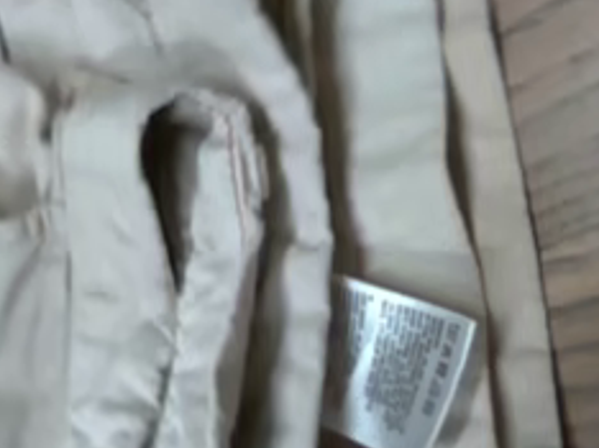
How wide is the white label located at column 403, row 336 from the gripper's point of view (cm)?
2.9 cm
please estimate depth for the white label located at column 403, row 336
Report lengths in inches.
7.6 in
